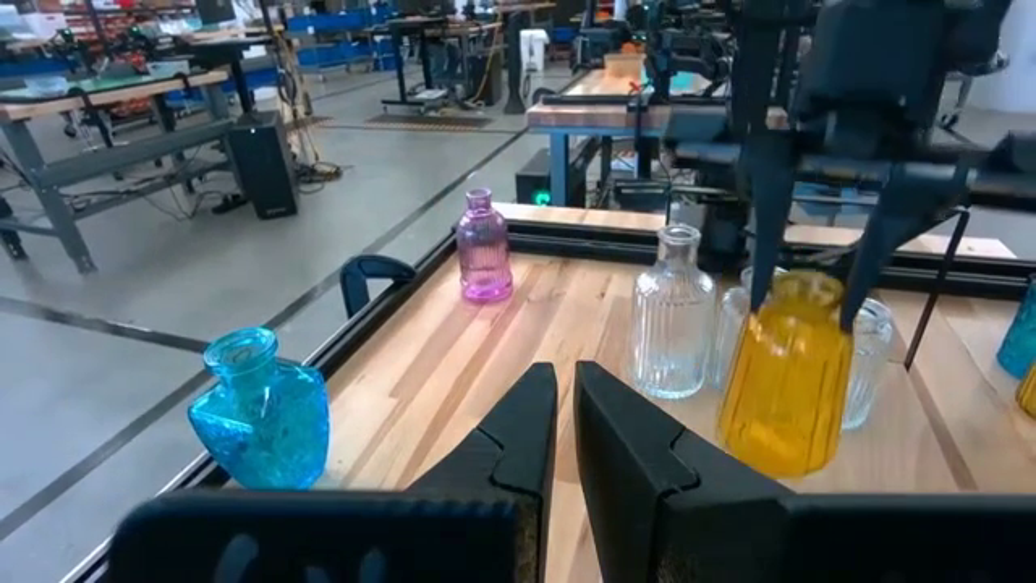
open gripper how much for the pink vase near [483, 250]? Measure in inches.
Approximately 2.4 in.
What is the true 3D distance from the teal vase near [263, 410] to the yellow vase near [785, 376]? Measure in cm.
Approximately 32.2 cm.
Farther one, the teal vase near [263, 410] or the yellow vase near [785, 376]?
The teal vase.
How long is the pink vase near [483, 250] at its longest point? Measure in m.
Approximately 0.137 m.
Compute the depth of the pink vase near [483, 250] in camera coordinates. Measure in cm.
Approximately 61.8 cm.
